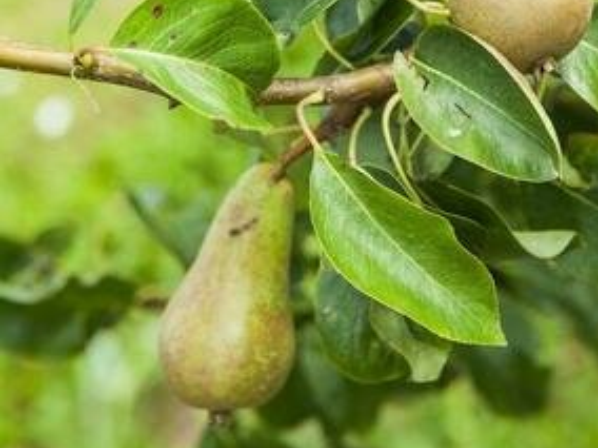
What's the camera depth reading for the pear at pixel [234, 301]?
Answer: 106.5cm
Which of point [565, 249] and point [217, 97] is at the greater distance from the camera?
Answer: Point [565, 249]
What's the depth to point [474, 104]?
Answer: 97.2cm
How far is point [565, 249] away from the pear at pixel [234, 301]?
Answer: 14.3cm
What is the true 3D distance from point [217, 97] to point [474, 104]?
Answer: 10.1cm
